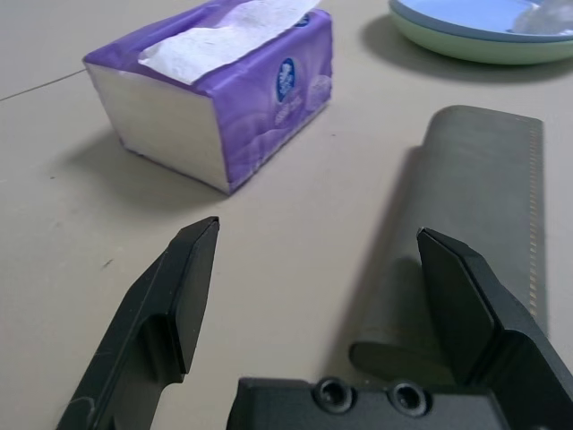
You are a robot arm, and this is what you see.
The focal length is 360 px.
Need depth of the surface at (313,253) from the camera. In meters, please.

About 0.172m

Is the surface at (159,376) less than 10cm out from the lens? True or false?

True

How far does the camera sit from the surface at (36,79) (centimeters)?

About 31.5cm

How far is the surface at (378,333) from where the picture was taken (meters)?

About 0.118m

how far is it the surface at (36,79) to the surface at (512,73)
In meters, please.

About 0.418m

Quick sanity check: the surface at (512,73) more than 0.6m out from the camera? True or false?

False

